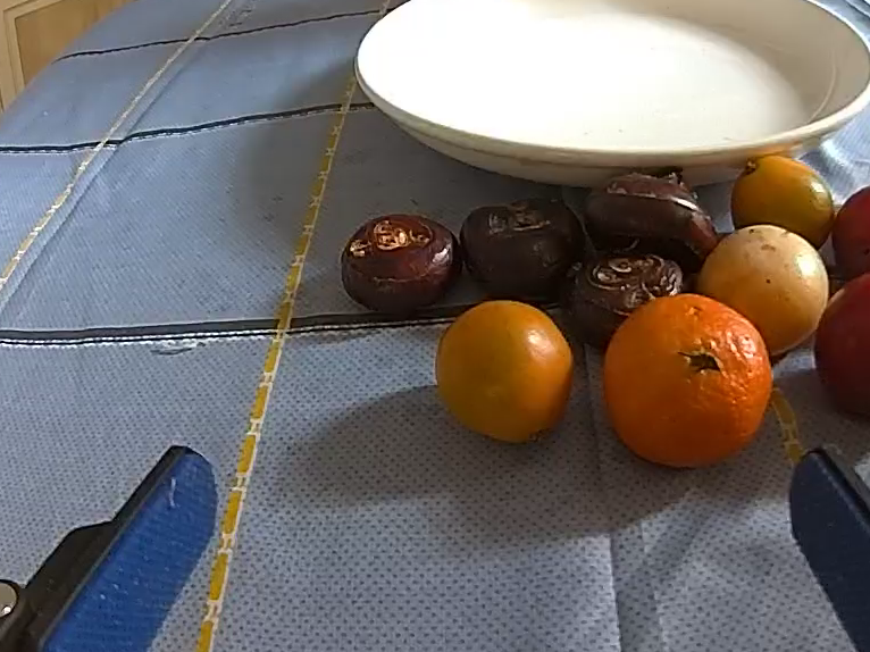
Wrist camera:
Edge to edge, how wide is the round orange fruit at (689, 381) (meters)?
0.042 meters

Please identify which of the pale yellow fruit at (766, 273) and the round orange fruit at (689, 381) is nearest the camera.
the round orange fruit

